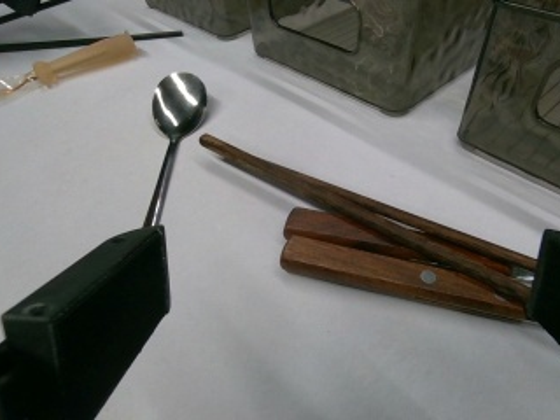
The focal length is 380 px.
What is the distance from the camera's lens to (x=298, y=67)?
0.281 meters

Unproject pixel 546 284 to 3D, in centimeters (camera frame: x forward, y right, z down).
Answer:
(8.1, 6.0, 1.7)

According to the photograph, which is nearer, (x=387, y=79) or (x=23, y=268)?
(x=23, y=268)

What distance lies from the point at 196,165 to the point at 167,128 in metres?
0.040

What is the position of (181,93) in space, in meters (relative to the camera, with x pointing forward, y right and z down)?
(0.254, -0.064, -0.076)

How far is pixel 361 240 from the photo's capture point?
0.162m

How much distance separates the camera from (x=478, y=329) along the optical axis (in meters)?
0.139

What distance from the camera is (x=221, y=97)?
10.82 inches

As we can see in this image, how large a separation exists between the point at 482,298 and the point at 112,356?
0.127 metres

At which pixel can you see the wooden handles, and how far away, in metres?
(394, 272), 0.150 metres

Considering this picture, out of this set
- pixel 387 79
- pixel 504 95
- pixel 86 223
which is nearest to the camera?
pixel 504 95

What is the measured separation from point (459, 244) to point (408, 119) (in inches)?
4.15

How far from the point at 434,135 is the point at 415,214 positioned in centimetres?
6.5

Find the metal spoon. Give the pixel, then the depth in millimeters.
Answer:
(175, 105), 251 millimeters

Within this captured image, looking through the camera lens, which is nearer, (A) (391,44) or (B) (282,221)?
(B) (282,221)

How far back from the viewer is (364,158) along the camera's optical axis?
8.37 inches

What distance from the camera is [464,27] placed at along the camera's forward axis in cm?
23.0

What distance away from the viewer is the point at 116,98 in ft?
0.950

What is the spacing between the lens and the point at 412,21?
195mm
